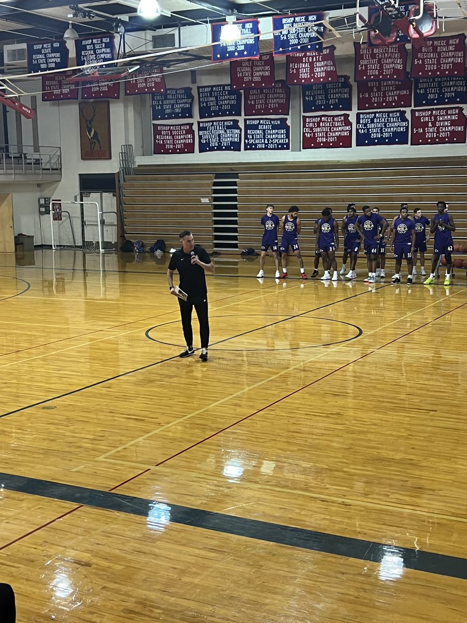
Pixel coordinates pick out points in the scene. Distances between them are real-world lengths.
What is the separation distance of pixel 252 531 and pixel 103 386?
12.7 ft

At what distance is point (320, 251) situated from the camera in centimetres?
1703

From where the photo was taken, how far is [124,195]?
2583 centimetres

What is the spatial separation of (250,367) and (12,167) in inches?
795

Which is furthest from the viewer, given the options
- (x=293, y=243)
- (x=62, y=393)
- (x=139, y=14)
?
(x=293, y=243)

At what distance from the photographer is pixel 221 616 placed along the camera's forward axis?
3.53m

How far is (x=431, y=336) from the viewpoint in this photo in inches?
412

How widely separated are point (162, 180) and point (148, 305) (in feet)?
40.0

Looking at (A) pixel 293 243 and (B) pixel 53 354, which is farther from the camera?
(A) pixel 293 243

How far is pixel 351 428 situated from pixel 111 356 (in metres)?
3.97

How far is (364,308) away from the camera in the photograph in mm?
13102

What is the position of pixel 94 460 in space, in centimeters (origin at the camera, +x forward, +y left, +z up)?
(572, 107, -114)

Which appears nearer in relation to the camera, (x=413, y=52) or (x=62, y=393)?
(x=62, y=393)

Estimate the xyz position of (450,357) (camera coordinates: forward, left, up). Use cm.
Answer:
(915, -266, -57)

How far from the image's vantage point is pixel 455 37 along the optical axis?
1900 centimetres

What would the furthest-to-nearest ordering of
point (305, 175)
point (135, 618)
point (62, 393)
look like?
point (305, 175) → point (62, 393) → point (135, 618)

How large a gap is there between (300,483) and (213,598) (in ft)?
5.42

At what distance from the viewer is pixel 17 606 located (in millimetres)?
3611

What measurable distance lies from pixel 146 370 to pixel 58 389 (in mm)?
1155

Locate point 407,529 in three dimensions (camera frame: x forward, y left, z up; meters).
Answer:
(4.46, -1.04, -1.30)

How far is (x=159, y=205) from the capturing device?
991 inches

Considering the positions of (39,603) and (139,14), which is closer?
(39,603)

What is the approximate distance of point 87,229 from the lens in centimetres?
2703
